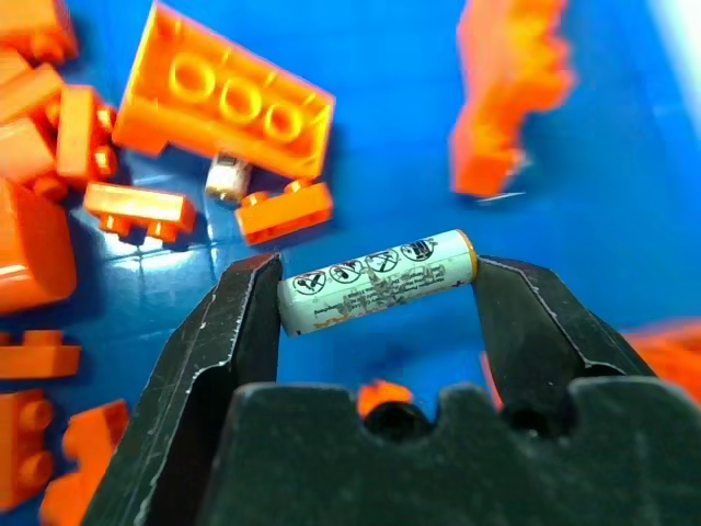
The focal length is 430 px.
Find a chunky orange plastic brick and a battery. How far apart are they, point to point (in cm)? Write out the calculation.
Chunky orange plastic brick: at (37, 263), depth ~ 12.3 cm
Battery: at (322, 298), depth ~ 10.4 cm
Gap in the image plane ~ 8.3 cm
Depth gap = 12.3 - 10.4 = 1.9 cm
Straight-line distance = sqrt(gap in the image plane**2 + depth gap**2) = sqrt(8.3**2 + 1.9**2) = 8.5 cm
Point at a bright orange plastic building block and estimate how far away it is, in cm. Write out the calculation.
Position in the image: (203, 95)
Edges: (132, 72), (328, 135)
Size in pixels = sqrt((328 - 132)**2 + (135 - 72)**2) = 206 px
Physical size ~ 6.1 cm
Depth = focal length * physical size / size in pixels = 430 * 6.1 / 206 = 12.7 cm
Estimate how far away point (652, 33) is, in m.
0.191
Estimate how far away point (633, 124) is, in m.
0.180
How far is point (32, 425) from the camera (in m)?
0.123
